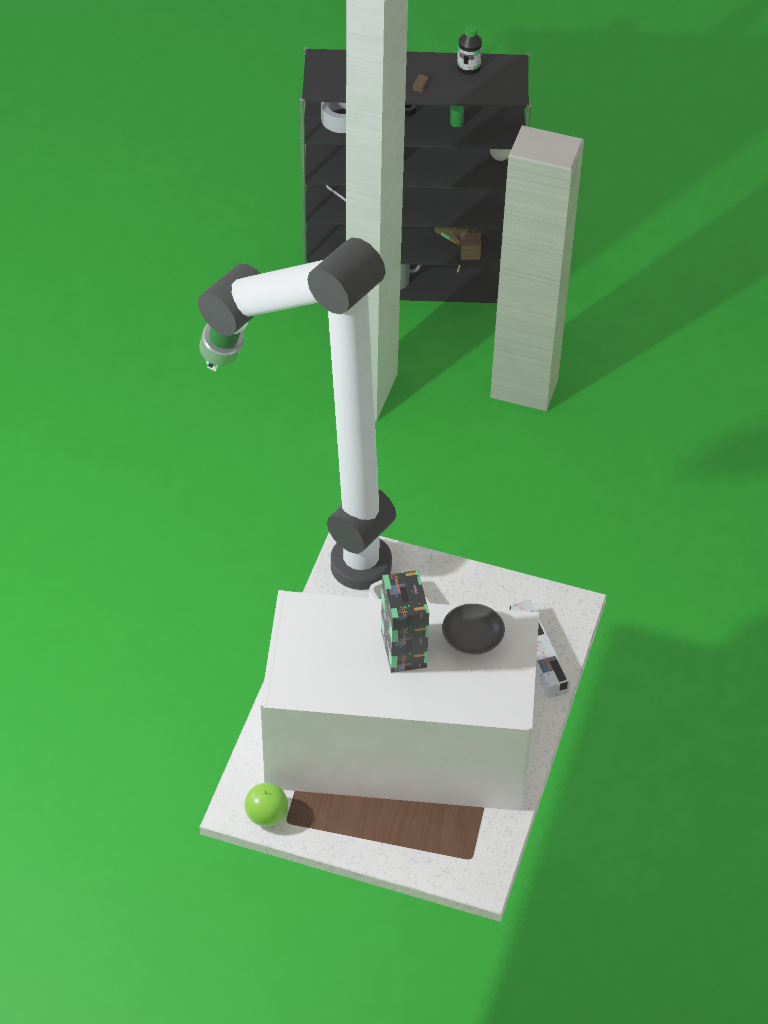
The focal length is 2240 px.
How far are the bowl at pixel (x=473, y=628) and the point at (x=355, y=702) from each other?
That's roughly 0.27 metres.
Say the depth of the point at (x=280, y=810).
4.07 metres, roughly.
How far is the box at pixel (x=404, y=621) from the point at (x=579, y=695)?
That's roughly 1.39 metres.
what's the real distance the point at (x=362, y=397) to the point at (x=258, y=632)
I get 1.34 metres.
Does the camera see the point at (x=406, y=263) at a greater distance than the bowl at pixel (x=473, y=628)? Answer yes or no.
Yes
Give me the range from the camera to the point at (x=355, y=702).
It's roughly 3.97 metres from the lens.
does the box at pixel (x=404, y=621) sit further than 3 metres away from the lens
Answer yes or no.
Yes
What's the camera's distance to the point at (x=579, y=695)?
Approximately 5.20 metres.
